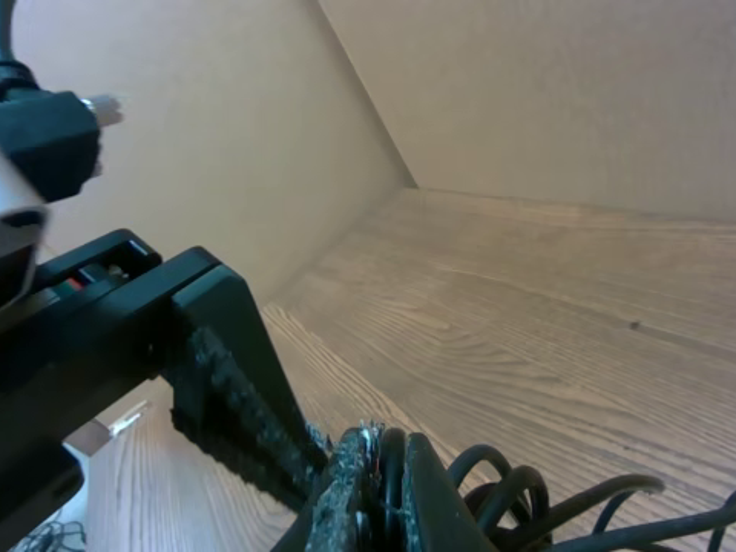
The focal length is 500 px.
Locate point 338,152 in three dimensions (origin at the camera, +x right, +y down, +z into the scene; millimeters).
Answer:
(-61, -256, 1037)

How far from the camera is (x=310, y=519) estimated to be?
6.4 cm

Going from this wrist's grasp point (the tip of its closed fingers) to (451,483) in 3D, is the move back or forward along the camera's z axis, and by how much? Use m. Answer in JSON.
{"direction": "back", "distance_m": 0.024}

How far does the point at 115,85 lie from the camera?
2.765ft

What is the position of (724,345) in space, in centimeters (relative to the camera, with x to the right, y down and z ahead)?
(30.8, 6.0, 40.9)

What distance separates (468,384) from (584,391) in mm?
129

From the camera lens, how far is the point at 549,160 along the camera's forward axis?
677 mm

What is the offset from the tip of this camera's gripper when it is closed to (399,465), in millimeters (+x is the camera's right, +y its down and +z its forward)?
(-1, -4, -16)

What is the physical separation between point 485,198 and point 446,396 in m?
0.420

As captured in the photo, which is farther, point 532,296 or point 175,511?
point 175,511

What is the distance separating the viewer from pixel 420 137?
3.009 ft

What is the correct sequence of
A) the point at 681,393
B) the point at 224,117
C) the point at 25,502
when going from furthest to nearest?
the point at 224,117, the point at 681,393, the point at 25,502

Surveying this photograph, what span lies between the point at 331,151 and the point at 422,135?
0.700ft

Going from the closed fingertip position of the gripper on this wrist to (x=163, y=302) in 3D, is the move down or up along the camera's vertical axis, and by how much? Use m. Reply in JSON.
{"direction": "up", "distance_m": 0.027}

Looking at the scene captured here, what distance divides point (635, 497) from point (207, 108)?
87.5 cm

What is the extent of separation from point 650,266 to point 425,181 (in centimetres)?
56.0

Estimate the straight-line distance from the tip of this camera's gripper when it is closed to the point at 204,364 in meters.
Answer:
0.068

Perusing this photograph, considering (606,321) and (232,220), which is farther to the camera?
(232,220)

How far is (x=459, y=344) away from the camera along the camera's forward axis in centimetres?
60.3

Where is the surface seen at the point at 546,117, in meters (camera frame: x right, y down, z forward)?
(0.233, -0.207, 0.632)

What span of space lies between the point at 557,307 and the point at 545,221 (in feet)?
0.625

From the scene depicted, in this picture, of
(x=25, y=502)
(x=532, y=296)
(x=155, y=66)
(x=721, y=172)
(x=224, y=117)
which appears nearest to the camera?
(x=25, y=502)

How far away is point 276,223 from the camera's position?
101.7cm

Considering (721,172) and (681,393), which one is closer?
(681,393)

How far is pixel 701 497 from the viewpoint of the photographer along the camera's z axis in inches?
13.16

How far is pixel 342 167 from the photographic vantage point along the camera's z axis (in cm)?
105.0

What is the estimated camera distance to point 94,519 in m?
0.754
